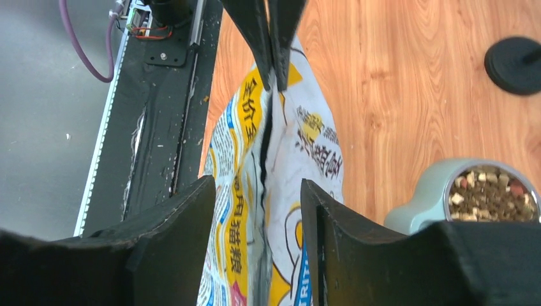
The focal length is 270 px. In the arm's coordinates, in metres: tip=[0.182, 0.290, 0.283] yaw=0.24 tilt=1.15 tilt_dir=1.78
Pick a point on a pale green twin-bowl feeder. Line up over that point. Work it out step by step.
Pale green twin-bowl feeder: pixel (425, 210)
Spot straight below the gripper: (256, 187)
Gap right in the image ≈ 0.229 m
Gap up in the image ≈ -0.001 m
Image right, in the arm's axes = (cos(yaw), sin(yaw)) = (cos(0.24), sin(0.24)) = (0.971, 0.238)
Image up, in the arm's axes = (-sin(yaw), cos(yaw)) = (-0.238, 0.971)
Move = gap right × image right + gap up × image up = 0.229 × (0.971, 0.238) + (-0.001) × (-0.238, 0.971) = (0.223, 0.054) m
Target = tip + move = (0.182, 0.290) + (0.223, 0.054) = (0.405, 0.344) m
Distance to move = √(0.223² + 0.054²) = 0.229 m
Lined up to begin with (within 0.02 m)? 0.229 ≥ 0.02, so no
